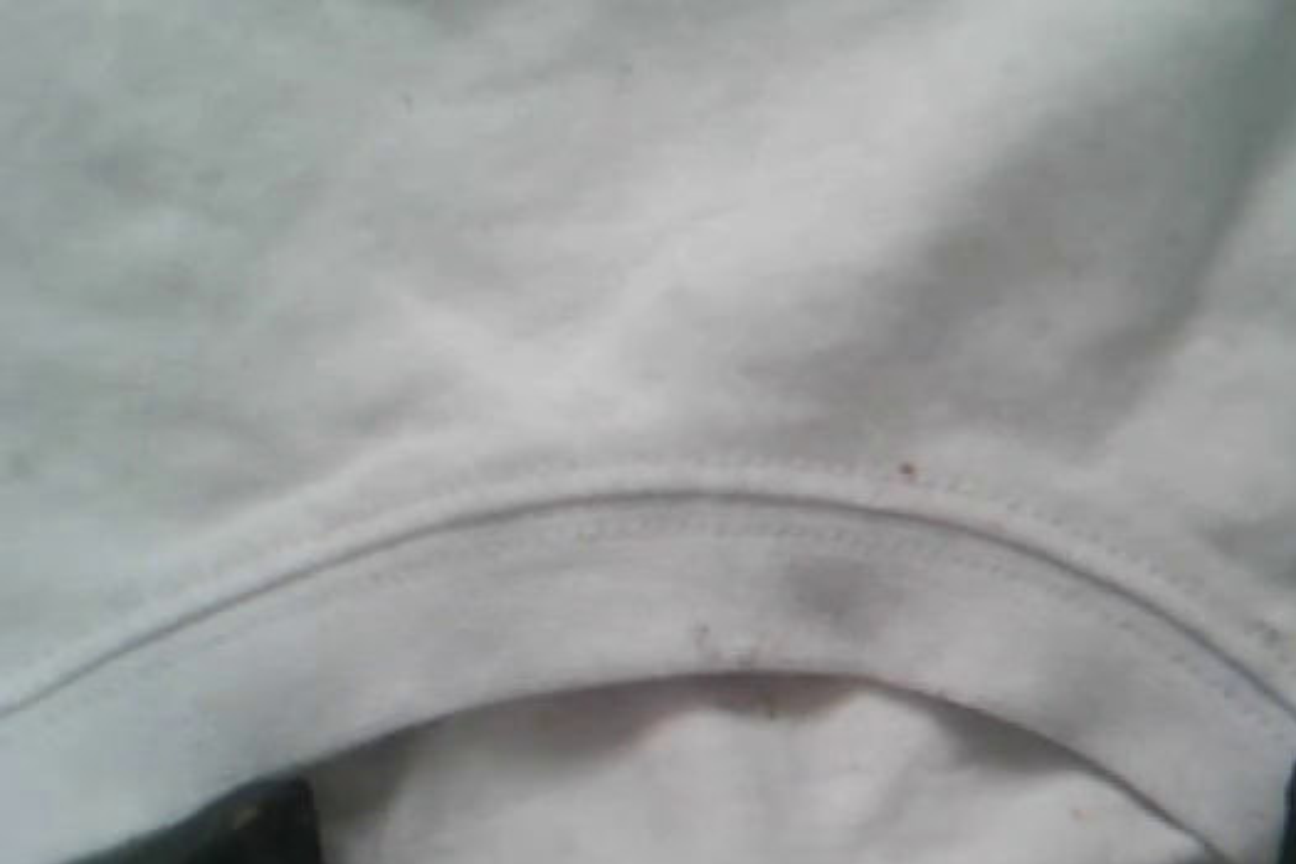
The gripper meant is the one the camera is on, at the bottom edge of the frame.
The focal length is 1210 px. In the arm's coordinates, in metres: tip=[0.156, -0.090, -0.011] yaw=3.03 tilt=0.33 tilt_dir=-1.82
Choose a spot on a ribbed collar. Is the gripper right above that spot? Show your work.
Ribbed collar: pixel (744, 581)
Where the gripper would land: (802, 861)
Gap right in the image: about -0.006 m
Gap up in the image: about 0.027 m
Image right, in the arm's axes = (cos(yaw), sin(yaw)) = (cos(3.03), sin(3.03)) = (-0.994, 0.111)
Image up, in the arm's axes = (-sin(yaw), cos(yaw)) = (-0.111, -0.994)
Move = gap right * image right + gap up * image up = -0.006 * (-0.994, 0.111) + 0.027 * (-0.111, -0.994) = (0.003, -0.028) m
New position = tip + move = (0.156, -0.090) + (0.003, -0.028) = (0.159, -0.118) m
Length of the move = sqrt(0.003^2 + (-0.028)^2) = 0.028 m
Lined up (within 0.02 m)? 0.028 >= 0.02, so no
